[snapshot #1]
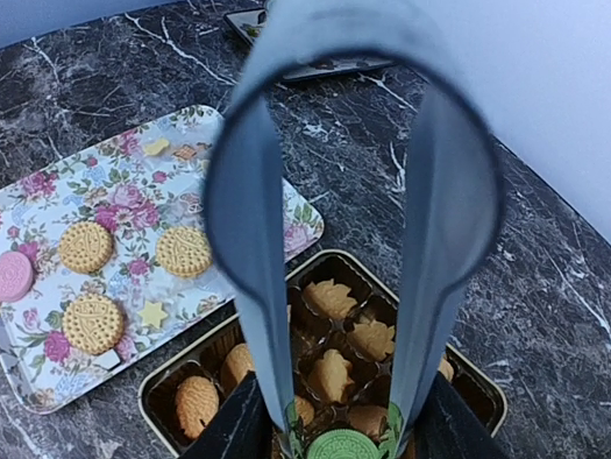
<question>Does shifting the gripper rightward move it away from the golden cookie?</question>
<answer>Yes</answer>
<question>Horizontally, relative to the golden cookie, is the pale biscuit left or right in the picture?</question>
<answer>right</answer>
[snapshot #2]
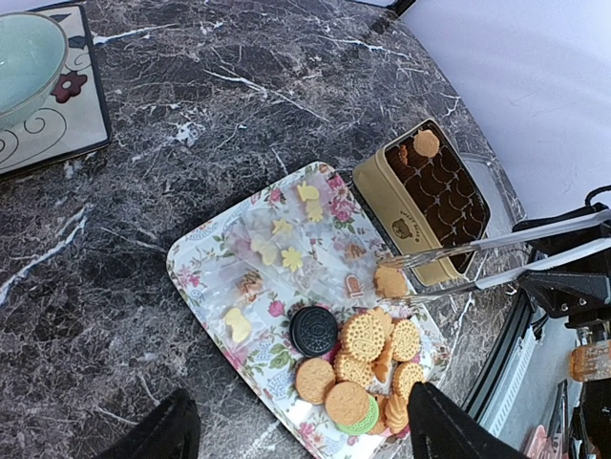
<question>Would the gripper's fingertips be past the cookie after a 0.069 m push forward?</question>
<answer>No</answer>
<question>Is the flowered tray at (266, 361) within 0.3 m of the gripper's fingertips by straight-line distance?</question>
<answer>Yes</answer>
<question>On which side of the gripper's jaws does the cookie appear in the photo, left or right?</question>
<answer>right</answer>
